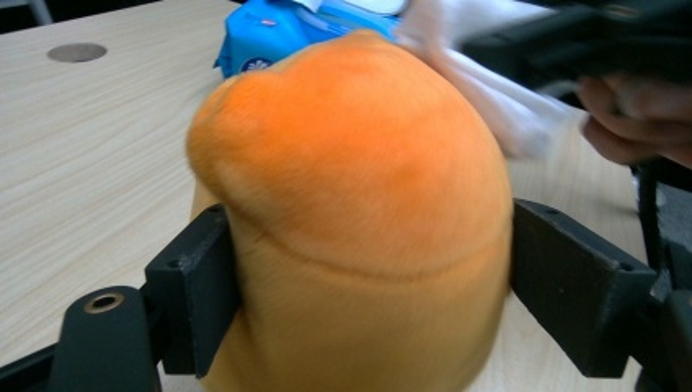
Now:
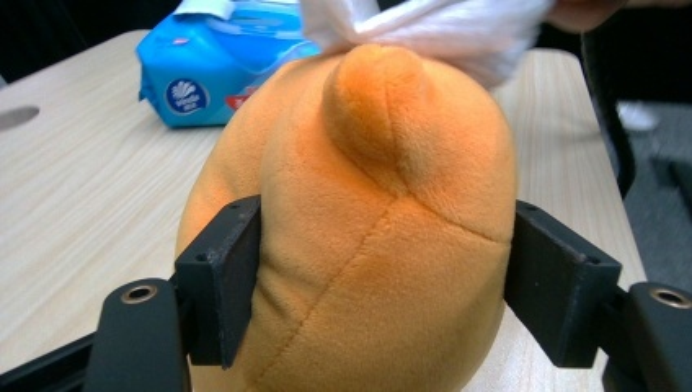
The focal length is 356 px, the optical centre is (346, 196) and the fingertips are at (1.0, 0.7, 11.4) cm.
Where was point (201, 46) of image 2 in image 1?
[287, 32]
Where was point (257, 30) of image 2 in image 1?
[340, 29]
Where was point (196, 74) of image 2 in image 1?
[275, 57]
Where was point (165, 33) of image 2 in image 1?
[255, 11]
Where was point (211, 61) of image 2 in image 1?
[292, 48]
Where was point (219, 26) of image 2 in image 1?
[308, 18]
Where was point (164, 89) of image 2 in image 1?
[241, 62]
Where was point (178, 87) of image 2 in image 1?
[255, 65]
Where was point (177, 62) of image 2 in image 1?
[260, 42]
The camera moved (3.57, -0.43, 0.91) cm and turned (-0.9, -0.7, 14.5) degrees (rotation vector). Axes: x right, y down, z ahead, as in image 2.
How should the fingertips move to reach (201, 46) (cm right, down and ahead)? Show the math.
Same point in image 1: (287, 32)
Lens distortion: small
With the camera's turn undone = (287, 32) rotated by (0.9, 0.7, -14.5) degrees = (251, 45)
Disparity in x = 251 − 201 = 50 px
Pixels from centre = 251 − 346 = -95 px
Depth = (focal length × move right − pixels from centre × move ahead) / disparity = (356 × 3.57 − (-95) × 0.91) / 50 = (1270.92 − (-86.45)) / 50 = 1357.37 / 50 = 27.1 cm
Right of the camera ≈ -11.2 cm
Down from the camera ≈ -11.6 cm
From the fingertips = (right, down, depth) − fingertips = (-11.2, -11.6, 27.1) − (1.0, 0.7, 11.4) = (-12.2, -12.3, 15.7) cm
If I closed now, would that point be between the fingertips? no
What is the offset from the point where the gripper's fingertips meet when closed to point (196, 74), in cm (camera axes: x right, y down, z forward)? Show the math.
Same point in image 1: (275, 57)
Lens distortion: small
With the camera's turn undone = (275, 57) rotated by (0.9, 0.7, -14.5) degrees = (246, 73)
Disparity in x = 246 − 196 = 50 px
Pixels from centre = 246 − 346 = -100 px
Depth = (focal length × move right − pixels from centre × move ahead) / disparity = (356 × 3.57 − (-100) × 0.91) / 50 = (1270.92 − (-91)) / 50 = 1361.92 / 50 = 27.2 cm
Right of the camera = (x − centre x) × depth / focal length = (196 − 346) × 27.2 / 356 = -11.5 cm
Down from the camera = (y − centre y) × depth / focal length = (74 − 196) × 27.2 / 356 = -9.3 cm
From the fingertips = (right, down, depth) − fingertips = (-11.5, -9.3, 27.2) − (1.0, 0.7, 11.4) = (-12.5, -10.0, 15.8) cm
If I closed now, would that point be between the fingertips? no
